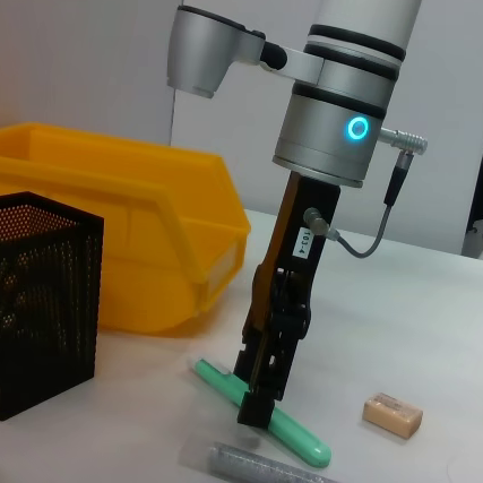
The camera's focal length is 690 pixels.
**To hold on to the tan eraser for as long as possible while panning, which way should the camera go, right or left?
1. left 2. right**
2. right

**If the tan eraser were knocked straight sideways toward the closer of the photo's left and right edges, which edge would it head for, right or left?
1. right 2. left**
1. right

